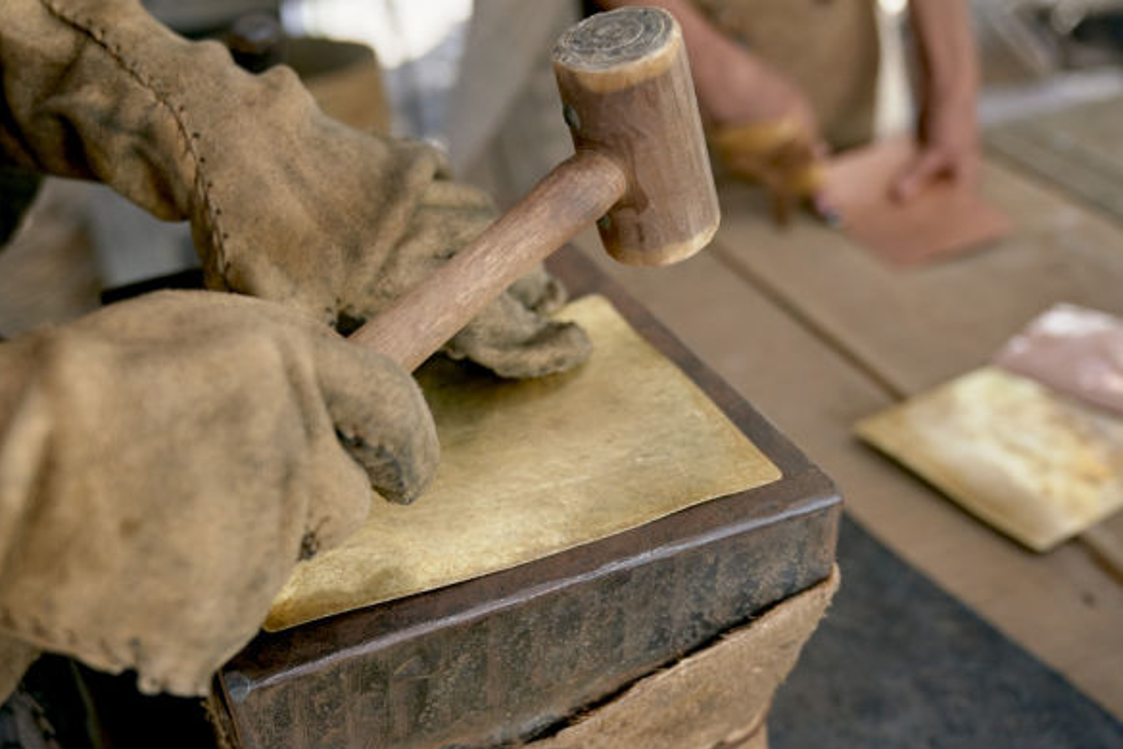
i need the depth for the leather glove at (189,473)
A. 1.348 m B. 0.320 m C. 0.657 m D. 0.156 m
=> C
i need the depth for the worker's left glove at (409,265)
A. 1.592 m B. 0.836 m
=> B
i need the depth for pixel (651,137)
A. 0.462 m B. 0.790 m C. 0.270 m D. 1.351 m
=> B
